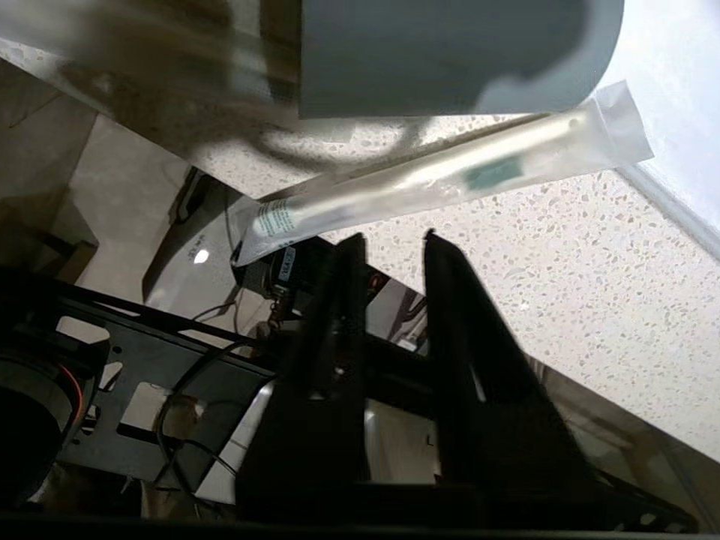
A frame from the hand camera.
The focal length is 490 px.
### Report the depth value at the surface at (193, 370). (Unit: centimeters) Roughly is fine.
37

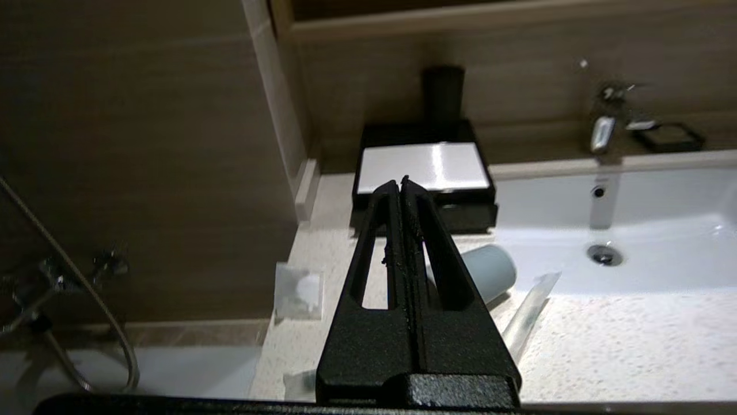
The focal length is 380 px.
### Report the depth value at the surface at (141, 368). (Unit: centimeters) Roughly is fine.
71

